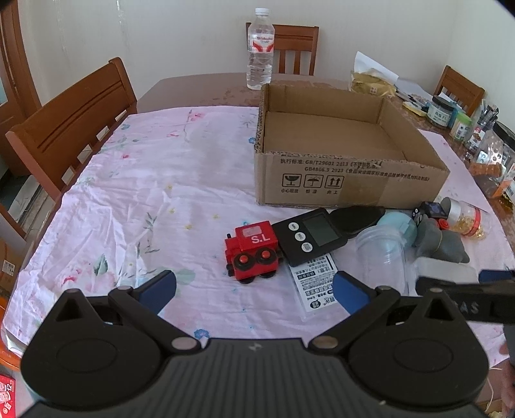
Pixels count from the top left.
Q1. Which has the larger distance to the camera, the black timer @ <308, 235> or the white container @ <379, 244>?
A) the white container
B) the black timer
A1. B

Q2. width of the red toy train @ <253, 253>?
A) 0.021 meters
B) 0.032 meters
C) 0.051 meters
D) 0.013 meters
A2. C

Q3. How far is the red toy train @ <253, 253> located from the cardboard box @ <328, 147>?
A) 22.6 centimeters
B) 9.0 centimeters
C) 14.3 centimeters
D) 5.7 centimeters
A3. A

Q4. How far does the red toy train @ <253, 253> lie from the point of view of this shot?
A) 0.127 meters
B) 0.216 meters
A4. B

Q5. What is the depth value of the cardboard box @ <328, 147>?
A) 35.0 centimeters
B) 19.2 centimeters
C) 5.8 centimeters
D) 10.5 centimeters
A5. A

